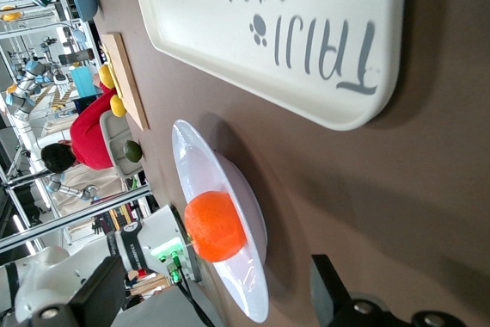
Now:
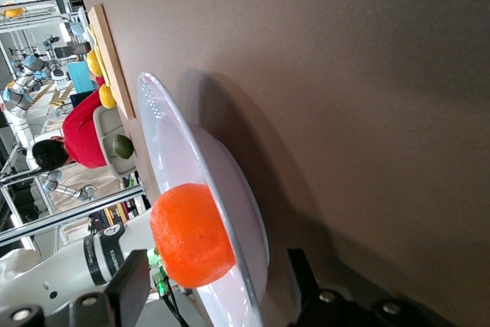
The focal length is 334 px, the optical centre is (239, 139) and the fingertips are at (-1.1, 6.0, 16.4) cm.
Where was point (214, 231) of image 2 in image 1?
[231, 223]
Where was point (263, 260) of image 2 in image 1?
[264, 242]
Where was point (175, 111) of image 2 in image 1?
[206, 146]
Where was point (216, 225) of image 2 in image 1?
[232, 219]
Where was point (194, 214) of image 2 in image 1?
[217, 212]
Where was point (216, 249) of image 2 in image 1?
[232, 235]
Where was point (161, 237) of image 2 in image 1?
[194, 228]
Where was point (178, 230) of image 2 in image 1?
[207, 223]
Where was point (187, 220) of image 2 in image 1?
[213, 216]
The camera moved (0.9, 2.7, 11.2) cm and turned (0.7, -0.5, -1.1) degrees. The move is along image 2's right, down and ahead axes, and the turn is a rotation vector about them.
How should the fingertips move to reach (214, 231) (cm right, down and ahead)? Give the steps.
Same point in image 1: (231, 223)
Lens distortion: small
Without the rotation = (231, 223) rotated by (-0.7, 0.5, 1.1) degrees = (232, 227)
Disparity in x = 232 − 214 = 18 px
Pixels from centre = 232 − 239 = -7 px
Depth = (focal length × move right − pixels from centre × move ahead) / disparity = (334 × 0.9 − (-7) × 11.2) / 18 = (300.6 − (-78.4)) / 18 = 379 / 18 = 21.1 cm
Right of the camera = (x − centre x) × depth / focal length = (214 − 239) × 21.1 / 334 = -1.6 cm
Down from the camera = (y − centre y) × depth / focal length = (231 − 139) × 21.1 / 334 = 5.8 cm
Offset = (right, down, depth) − fingertips = (-1.6, 5.8, 21.1) − (-1.1, 6.0, 16.4) = (-0.5, -0.2, 4.7) cm
Between the fingers? no
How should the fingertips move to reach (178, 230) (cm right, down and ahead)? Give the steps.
Same point in image 1: (207, 223)
Lens distortion: small
Without the rotation = (207, 223) rotated by (-0.7, 0.5, 1.1) degrees = (208, 227)
Disparity in x = 208 − 178 = 30 px
Pixels from centre = 208 − 239 = -31 px
Depth = (focal length × move right − pixels from centre × move ahead) / disparity = (334 × 0.9 − (-31) × 11.2) / 30 = (300.6 − (-347.2)) / 30 = 647.8 / 30 = 21.6 cm
Right of the camera = (x − centre x) × depth / focal length = (178 − 239) × 21.6 / 334 = -3.9 cm
Down from the camera = (y − centre y) × depth / focal length = (230 − 139) × 21.6 / 334 = 5.9 cm
Offset = (right, down, depth) − fingertips = (-3.9, 5.9, 21.6) − (-1.1, 6.0, 16.4) = (-2.8, -0.1, 5.2) cm
Between the fingers? no
